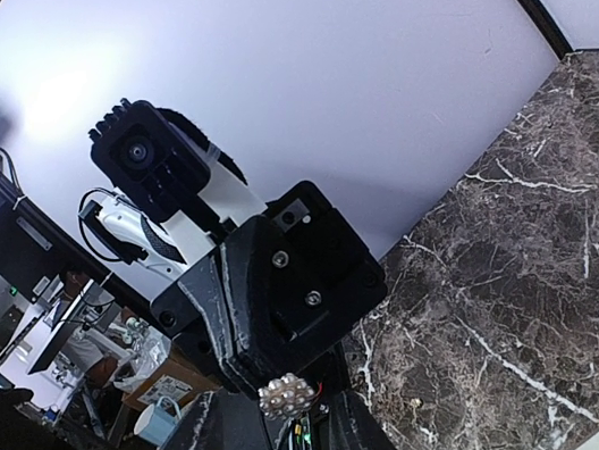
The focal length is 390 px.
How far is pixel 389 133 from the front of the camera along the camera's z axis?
2.265 feet

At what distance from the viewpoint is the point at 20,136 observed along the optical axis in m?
0.633

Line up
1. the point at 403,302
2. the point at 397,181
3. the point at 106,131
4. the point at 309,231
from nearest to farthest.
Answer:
the point at 106,131 → the point at 309,231 → the point at 403,302 → the point at 397,181

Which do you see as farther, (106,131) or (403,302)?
(403,302)

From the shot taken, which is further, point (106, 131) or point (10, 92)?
point (10, 92)

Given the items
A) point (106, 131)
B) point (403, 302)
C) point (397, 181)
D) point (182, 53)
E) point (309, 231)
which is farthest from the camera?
point (397, 181)

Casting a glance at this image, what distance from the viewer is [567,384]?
0.922 ft

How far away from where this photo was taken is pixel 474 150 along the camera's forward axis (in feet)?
2.330

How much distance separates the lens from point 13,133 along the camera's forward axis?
62.8cm

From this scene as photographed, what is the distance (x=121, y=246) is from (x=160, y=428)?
17.84 inches

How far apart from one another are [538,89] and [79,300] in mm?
1123

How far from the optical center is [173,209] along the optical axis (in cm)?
16.7

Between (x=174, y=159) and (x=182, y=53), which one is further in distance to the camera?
(x=182, y=53)

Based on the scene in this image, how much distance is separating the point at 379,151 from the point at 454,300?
0.322 m

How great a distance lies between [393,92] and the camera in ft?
2.184

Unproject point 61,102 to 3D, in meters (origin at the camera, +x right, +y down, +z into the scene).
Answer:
(-0.453, -0.232, 0.622)

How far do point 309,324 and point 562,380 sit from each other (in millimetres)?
295

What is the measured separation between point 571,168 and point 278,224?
1.553 ft

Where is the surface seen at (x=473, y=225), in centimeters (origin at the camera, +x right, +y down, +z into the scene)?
(26.7, 0.2, 55.7)

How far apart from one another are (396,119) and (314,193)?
0.558m

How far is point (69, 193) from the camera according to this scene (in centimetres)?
68.2

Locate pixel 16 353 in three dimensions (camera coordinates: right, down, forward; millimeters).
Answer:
(-2742, 1299, 2962)

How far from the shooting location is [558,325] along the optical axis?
332 millimetres
